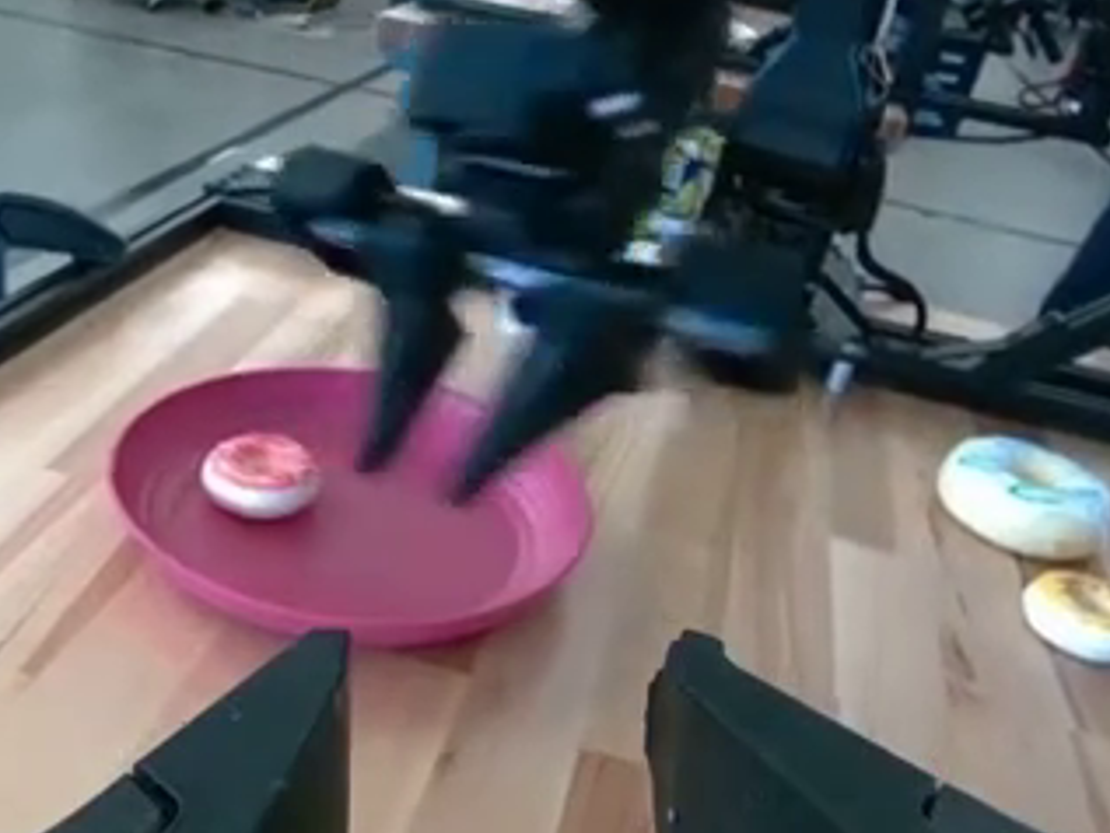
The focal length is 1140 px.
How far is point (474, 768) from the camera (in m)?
0.37
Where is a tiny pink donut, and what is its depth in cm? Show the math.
Position in the image: (260, 477)
Edge pixels: (201, 477), (320, 477)
Size in pixels = 320 - 201 = 119 px
True size ≈ 5.0 cm
Depth = focal length · true size / size in pixels = 1140 · 5.0 / 119 = 47.9 cm
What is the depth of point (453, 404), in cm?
56.9
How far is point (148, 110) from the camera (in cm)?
456.5
